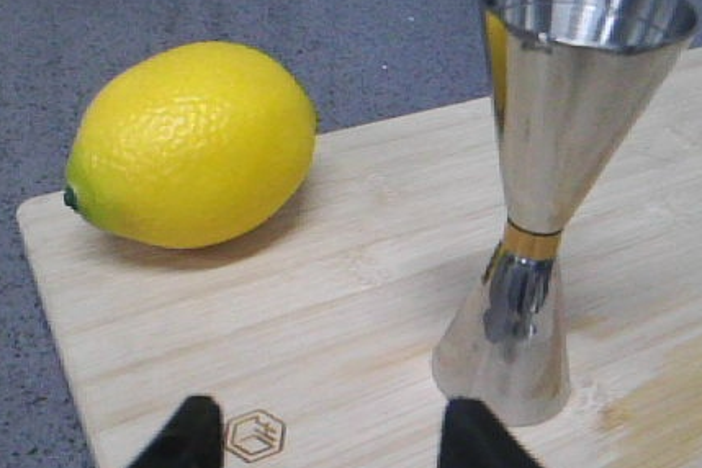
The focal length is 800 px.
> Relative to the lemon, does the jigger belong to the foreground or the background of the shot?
The foreground
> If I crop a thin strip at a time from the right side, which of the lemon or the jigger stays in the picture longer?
The lemon
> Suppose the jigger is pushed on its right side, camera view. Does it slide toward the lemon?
Yes
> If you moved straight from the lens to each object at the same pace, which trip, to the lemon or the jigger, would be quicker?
The jigger
